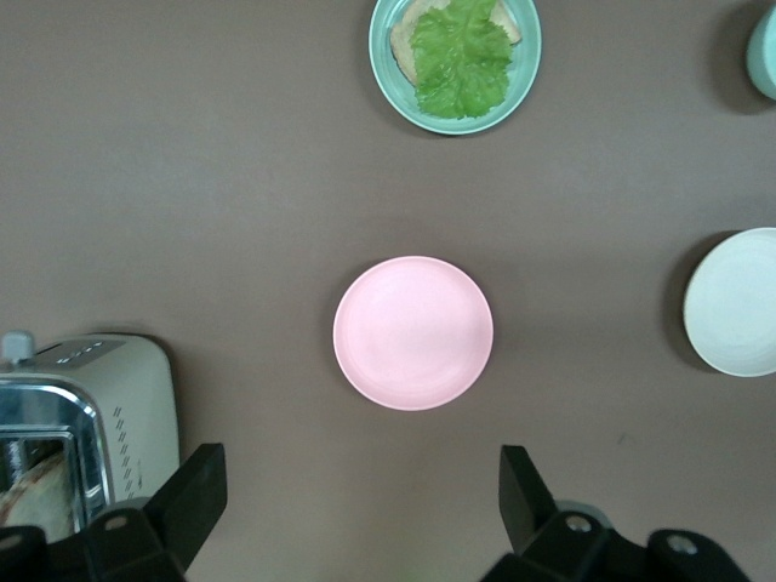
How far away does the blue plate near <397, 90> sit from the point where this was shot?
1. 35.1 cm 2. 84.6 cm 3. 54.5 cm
3
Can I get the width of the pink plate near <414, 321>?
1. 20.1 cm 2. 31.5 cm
1
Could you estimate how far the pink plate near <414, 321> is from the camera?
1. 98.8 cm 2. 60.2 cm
2
